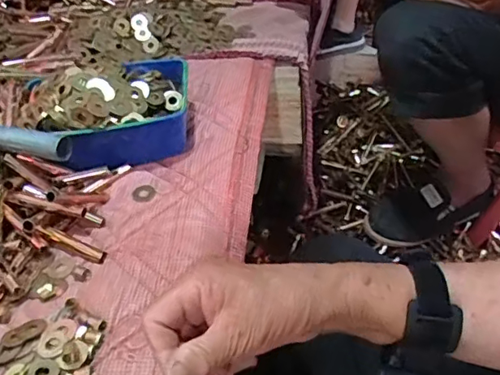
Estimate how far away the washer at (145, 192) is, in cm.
57.4
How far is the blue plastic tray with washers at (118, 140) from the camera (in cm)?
63.3
